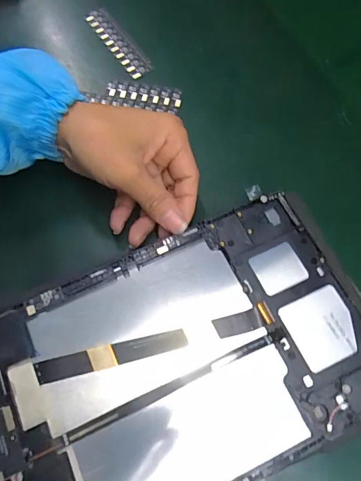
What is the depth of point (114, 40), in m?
0.399
